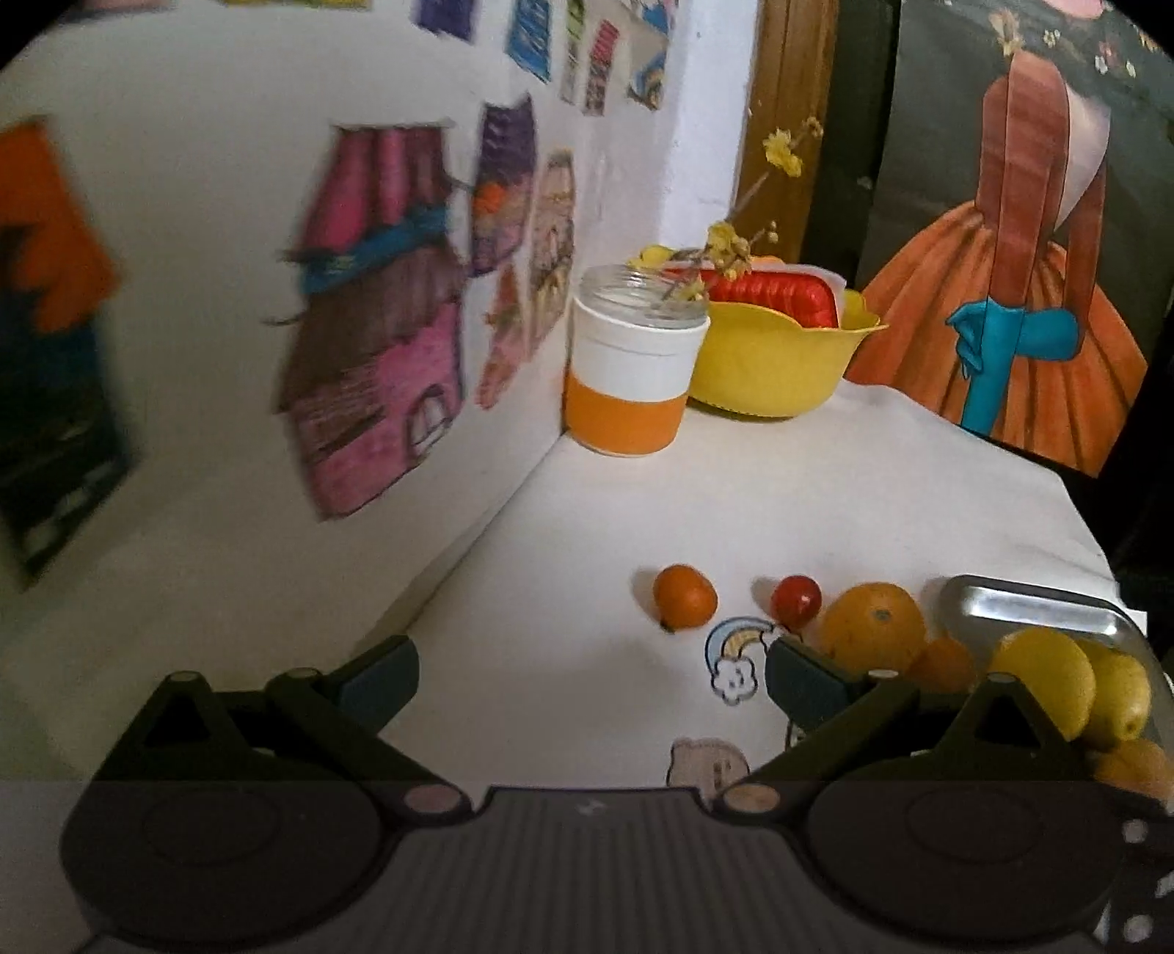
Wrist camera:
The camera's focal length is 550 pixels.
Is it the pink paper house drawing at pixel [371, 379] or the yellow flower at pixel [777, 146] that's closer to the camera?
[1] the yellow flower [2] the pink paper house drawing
2
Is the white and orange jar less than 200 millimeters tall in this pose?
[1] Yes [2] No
1
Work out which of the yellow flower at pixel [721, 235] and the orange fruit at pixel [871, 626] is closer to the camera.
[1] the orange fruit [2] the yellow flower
1
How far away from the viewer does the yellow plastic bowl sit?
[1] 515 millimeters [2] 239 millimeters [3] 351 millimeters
3
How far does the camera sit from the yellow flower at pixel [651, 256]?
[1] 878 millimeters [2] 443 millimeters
2
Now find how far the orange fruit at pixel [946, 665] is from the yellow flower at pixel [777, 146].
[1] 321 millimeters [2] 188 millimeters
1
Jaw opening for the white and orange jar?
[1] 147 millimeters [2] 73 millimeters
2
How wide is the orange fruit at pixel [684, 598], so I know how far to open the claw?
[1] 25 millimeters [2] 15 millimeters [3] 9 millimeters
1
